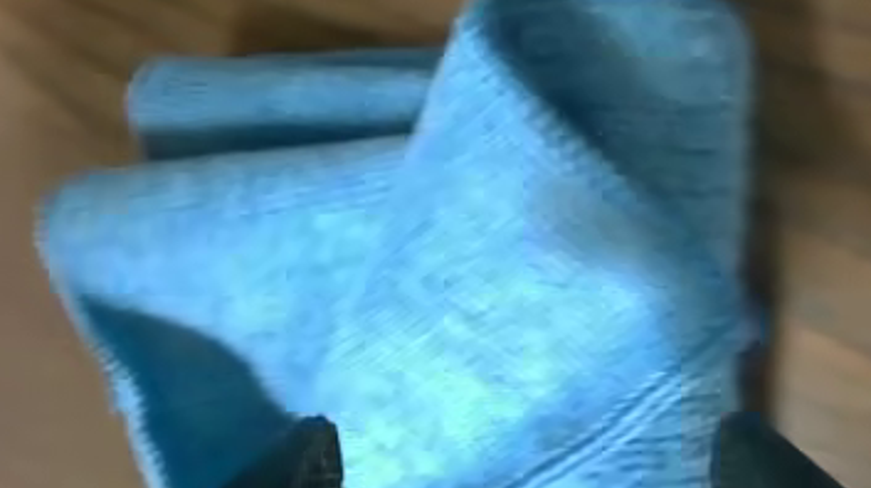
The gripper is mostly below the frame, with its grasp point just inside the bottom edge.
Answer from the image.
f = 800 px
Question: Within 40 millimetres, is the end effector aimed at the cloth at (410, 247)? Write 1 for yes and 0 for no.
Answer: 1

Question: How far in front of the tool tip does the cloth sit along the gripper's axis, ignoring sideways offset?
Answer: 47 millimetres

